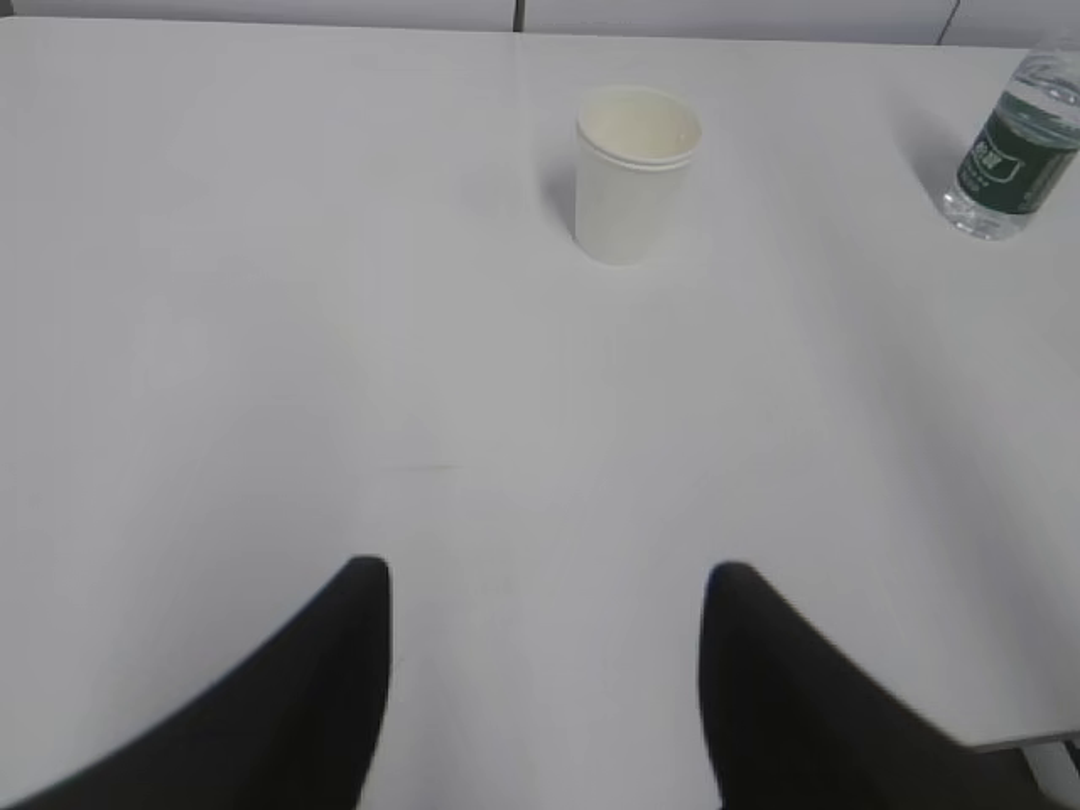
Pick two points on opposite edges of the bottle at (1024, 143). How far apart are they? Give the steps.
True size: about 5.7 cm
Opposite edges: (985, 120), (1066, 169)
Size in pixels = sqrt((1066 - 985)^2 + (169 - 120)^2) = 95 px
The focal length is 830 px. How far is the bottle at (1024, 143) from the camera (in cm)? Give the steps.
Depth = focal length * true size / size in pixels = 830 * 5.7 / 95 = 49.8 cm
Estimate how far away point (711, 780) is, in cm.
32.6
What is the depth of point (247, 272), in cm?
47.8
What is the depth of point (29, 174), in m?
0.512
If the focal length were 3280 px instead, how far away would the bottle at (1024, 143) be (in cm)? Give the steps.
Depth = focal length * true size / size in pixels = 3280 * 5.7 / 95 = 196.8 cm
